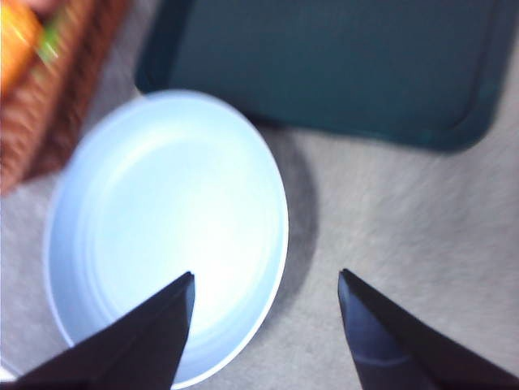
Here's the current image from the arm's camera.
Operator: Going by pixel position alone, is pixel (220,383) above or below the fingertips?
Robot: Below.
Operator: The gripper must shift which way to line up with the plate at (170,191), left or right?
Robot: left
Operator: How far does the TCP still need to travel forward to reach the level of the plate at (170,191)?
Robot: 164 mm.
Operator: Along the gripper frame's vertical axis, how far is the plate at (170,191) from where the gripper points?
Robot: Down by 30 mm.
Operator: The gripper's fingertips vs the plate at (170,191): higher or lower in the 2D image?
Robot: Lower.
